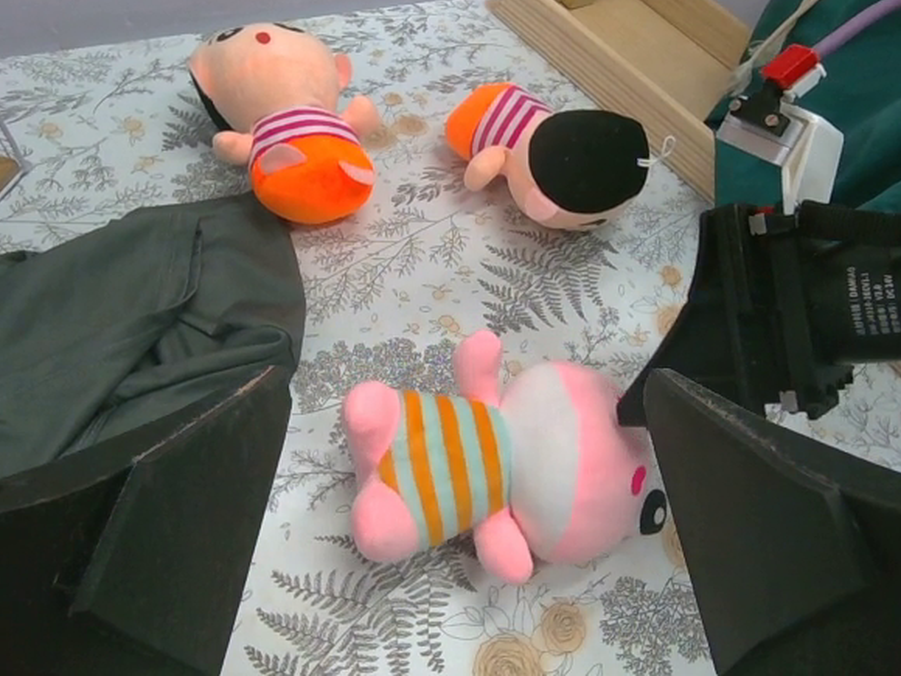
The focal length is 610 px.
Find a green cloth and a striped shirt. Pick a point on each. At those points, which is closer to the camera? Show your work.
Green cloth: at (886, 76), depth ≈ 47.0 cm
Striped shirt: at (448, 459), depth ≈ 31.2 cm
Depths: 31.2 < 47.0
Closer: striped shirt
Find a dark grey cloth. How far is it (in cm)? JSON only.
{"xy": [120, 325], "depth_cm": 36.1}
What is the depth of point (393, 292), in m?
0.455
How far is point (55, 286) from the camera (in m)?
0.368
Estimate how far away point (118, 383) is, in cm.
34.8
